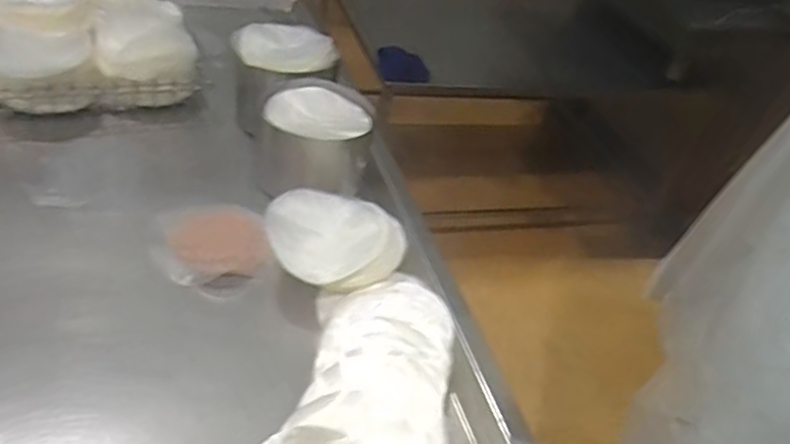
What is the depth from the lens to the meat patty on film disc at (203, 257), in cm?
69.6
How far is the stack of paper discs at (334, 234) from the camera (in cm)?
69.7
